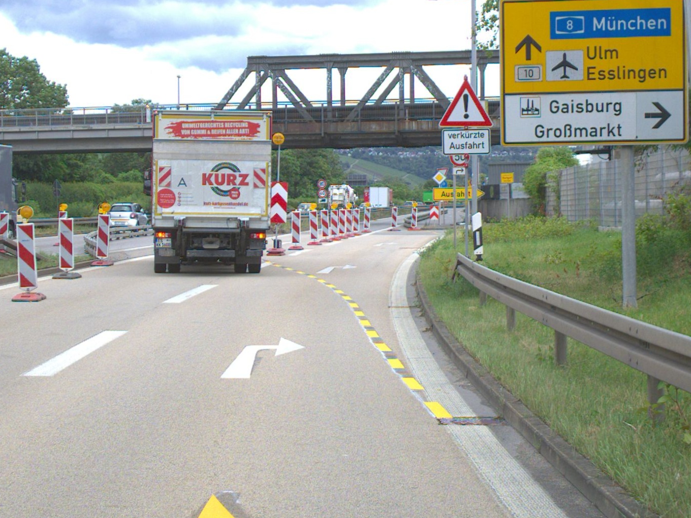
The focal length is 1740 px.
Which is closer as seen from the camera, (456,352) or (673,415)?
(673,415)

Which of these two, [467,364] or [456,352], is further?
[456,352]

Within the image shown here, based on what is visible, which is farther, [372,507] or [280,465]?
[280,465]

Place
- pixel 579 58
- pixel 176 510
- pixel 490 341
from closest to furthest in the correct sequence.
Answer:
pixel 176 510 → pixel 490 341 → pixel 579 58

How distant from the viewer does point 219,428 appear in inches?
495

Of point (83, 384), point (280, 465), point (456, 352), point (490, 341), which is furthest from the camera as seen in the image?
point (456, 352)

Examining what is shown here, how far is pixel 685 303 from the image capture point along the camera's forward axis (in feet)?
74.3

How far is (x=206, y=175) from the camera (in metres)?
36.5

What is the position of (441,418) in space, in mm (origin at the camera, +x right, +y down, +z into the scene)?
(728, 1207, 13311)

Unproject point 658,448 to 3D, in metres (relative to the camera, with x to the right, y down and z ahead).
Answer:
(1.79, 1.08, 10.04)

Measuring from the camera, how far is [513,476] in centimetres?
1047

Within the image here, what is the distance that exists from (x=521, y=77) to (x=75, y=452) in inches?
535

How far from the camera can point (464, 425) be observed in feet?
42.4

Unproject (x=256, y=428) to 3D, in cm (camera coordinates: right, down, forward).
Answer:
(-64, 122, 1259)

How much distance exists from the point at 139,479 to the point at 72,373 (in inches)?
251

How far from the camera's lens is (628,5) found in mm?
23403

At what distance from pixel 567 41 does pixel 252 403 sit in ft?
35.8

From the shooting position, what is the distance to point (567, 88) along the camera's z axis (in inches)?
929

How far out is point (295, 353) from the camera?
18842 mm

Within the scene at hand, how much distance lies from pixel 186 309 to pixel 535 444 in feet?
47.5

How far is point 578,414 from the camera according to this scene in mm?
11899

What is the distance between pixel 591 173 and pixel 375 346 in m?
47.1

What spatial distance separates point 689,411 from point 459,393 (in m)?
3.64
